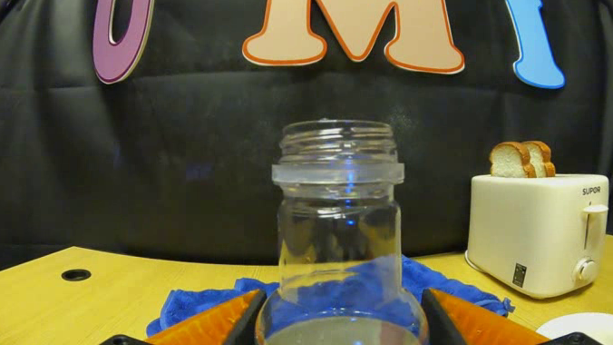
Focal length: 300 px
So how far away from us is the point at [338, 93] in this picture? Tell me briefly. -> The point at [338, 93] sits about 468 millimeters away.
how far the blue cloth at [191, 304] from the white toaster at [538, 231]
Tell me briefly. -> Just about 474 millimeters.
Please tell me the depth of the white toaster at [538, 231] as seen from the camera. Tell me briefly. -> Roughly 267 millimeters.
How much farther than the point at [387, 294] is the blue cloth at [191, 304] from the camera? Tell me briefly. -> My estimate is 255 millimeters.
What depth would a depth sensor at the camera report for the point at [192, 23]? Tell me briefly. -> It's 437 millimeters away.
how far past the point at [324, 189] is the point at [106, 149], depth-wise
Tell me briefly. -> Roughly 390 millimeters.
